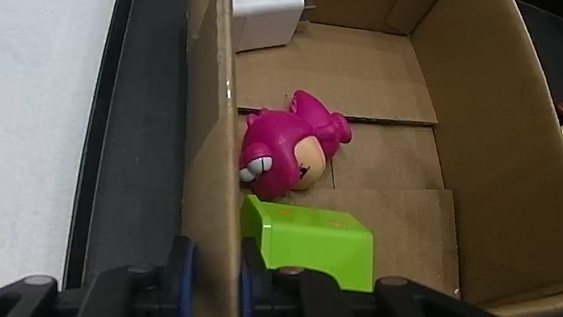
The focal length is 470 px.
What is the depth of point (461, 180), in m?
0.237
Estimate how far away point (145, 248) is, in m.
0.216
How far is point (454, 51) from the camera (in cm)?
24.7
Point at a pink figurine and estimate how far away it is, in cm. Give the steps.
Location: (287, 145)
Endpoints: (273, 110), (311, 185)
Apparent size = √((311 - 273)² + (185 - 110)²) = 84 px
Actual size ≈ 3.8 cm
Depth = focal length × actual size / apparent size = 470 × 3.8 / 84 = 21.3 cm
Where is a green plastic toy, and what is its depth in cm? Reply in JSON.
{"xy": [334, 243], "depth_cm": 17.3}
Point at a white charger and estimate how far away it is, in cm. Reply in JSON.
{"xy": [266, 11], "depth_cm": 23.9}
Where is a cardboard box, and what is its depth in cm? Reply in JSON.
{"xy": [414, 42], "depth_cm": 28.7}
